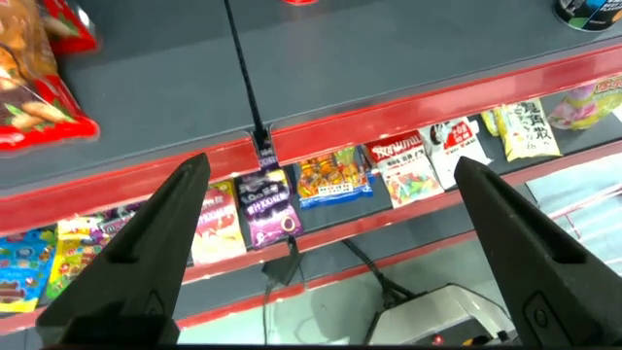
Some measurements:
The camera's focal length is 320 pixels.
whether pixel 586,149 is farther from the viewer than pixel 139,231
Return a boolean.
true
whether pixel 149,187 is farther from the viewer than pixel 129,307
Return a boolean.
true
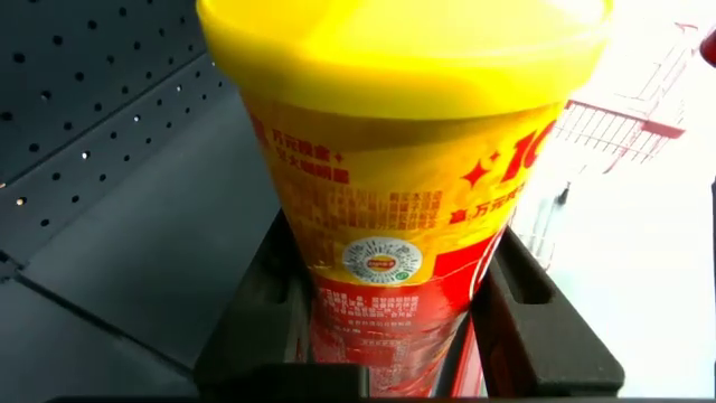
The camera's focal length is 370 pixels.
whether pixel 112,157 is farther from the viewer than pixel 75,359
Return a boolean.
true
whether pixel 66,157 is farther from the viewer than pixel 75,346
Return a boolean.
true
